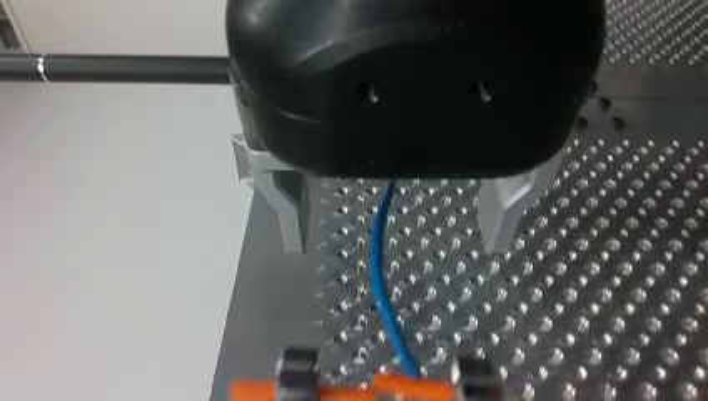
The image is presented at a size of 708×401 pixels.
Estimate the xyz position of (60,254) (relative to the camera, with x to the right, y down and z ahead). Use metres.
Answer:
(-0.186, 0.024, 0.317)

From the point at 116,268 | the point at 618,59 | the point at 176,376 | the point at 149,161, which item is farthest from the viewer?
the point at 618,59

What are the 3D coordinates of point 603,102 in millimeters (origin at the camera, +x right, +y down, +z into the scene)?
(209, -98, 437)

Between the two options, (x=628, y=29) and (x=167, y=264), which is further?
(x=628, y=29)

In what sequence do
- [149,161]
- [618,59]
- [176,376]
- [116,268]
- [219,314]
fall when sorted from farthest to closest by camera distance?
[618,59]
[149,161]
[116,268]
[219,314]
[176,376]

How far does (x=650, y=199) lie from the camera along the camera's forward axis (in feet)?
1.158

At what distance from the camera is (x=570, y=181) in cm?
36.5

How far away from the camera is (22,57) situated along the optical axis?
1.738 ft

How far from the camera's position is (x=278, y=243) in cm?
31.6

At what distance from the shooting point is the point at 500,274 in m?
0.300

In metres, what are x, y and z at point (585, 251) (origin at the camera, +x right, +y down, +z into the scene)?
(0.139, 0.022, 0.315)

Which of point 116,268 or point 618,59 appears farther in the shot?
point 618,59

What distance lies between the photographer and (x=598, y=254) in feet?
1.030

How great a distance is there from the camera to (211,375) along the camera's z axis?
25.7 centimetres

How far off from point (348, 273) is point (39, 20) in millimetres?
1769

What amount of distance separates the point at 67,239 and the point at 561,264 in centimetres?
31.0

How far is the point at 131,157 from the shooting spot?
0.392m

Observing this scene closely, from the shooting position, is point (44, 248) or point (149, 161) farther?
point (149, 161)

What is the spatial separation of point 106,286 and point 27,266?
5.6 centimetres

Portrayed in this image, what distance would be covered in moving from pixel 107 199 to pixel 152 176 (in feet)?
0.116

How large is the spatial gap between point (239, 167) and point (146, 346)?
0.516 ft

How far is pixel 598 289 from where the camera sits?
294 mm

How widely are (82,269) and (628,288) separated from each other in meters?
0.324
